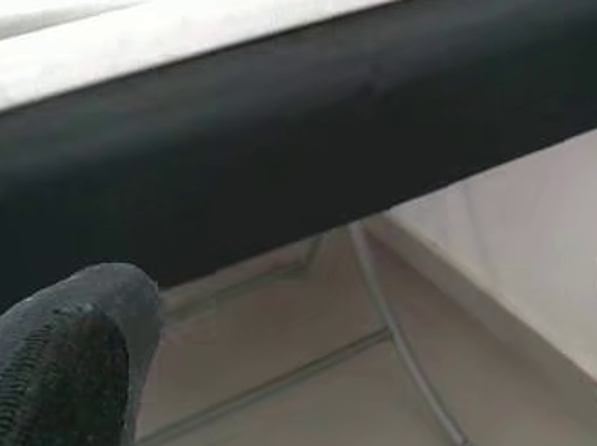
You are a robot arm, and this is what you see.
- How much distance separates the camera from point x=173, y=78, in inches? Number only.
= 15.9
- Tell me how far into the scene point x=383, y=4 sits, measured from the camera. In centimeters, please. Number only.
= 47.7
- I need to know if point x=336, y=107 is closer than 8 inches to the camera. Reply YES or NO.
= NO.
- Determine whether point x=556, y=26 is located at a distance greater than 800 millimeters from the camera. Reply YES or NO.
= NO.
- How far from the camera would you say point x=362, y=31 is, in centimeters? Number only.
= 43.8
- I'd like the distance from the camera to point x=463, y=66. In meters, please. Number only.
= 0.427
